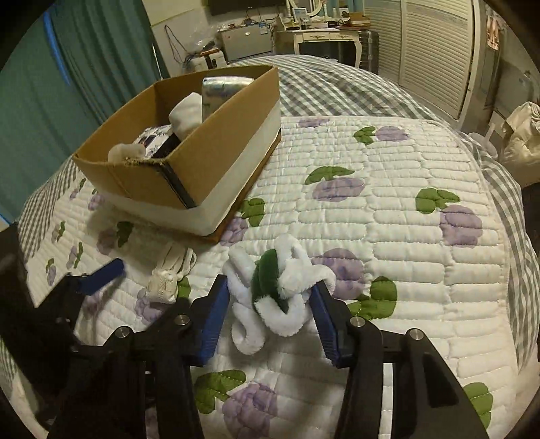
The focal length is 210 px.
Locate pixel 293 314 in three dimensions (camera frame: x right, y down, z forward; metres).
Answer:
(0.013, 0.048, 0.105)

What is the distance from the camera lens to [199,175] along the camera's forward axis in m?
0.140

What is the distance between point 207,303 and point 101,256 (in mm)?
236

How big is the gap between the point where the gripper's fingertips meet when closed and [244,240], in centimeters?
6.9

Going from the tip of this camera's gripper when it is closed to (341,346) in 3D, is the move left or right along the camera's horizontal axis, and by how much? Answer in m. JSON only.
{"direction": "right", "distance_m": 0.025}

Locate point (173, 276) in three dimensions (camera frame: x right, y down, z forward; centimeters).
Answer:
(-8.4, 4.4, 16.5)

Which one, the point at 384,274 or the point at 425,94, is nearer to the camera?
the point at 384,274

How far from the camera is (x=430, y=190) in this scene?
0.135 m

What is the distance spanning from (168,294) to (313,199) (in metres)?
0.151

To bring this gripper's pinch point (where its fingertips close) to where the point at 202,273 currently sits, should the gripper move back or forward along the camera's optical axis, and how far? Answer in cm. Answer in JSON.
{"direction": "forward", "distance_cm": 5.0}

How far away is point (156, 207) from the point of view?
0.160m

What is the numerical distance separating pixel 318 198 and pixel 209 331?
14.6 cm

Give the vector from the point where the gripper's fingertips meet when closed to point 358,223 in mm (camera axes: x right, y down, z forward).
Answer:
(67, -39, 19)

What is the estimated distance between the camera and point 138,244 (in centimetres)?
21.1

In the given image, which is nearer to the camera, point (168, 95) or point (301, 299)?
point (301, 299)

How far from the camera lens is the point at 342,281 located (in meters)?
0.133

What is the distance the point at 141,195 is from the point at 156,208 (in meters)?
0.019

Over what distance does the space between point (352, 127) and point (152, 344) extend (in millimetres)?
302

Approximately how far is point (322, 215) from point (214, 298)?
0.112 m

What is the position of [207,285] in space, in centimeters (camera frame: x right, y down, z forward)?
(-5.3, 5.2, 17.0)

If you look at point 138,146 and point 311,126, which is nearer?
point 138,146

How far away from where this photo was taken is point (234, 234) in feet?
0.651

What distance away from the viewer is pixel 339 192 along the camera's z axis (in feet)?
0.576

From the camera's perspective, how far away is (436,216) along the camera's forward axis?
0.395 feet

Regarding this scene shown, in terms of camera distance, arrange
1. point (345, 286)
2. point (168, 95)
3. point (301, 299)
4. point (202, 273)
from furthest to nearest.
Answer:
point (168, 95)
point (202, 273)
point (345, 286)
point (301, 299)

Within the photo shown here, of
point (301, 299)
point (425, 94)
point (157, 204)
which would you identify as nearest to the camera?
point (301, 299)

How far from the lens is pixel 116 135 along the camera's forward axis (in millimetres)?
226
